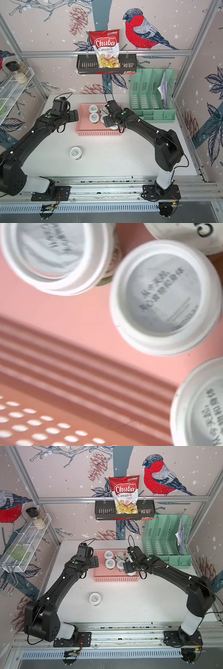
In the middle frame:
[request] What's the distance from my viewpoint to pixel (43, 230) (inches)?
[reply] About 8.0in.
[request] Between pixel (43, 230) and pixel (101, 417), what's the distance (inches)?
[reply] That's roughly 5.6in.
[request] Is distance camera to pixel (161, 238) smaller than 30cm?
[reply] Yes
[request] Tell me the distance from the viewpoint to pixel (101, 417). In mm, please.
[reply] Around 256mm.
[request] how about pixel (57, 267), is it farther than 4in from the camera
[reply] Yes
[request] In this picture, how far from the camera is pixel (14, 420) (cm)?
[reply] I'd estimate 21.9cm.
